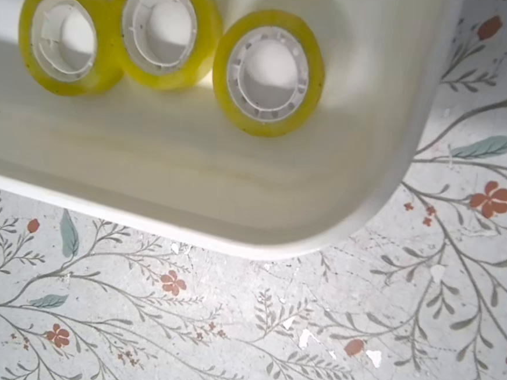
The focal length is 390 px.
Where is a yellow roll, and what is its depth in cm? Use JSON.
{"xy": [61, 6], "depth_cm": 18.6}
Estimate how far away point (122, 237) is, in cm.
22.1
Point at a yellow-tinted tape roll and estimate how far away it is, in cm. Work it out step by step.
Pixel: (267, 110)
Endpoints: (214, 73), (325, 73)
Apparent size = 325 - 214 = 111 px
Physical size ≈ 4.7 cm
Distance = focal length × physical size / apparent size = 390 × 4.7 / 111 = 16.5 cm
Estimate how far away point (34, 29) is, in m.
0.18
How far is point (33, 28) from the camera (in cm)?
18.4
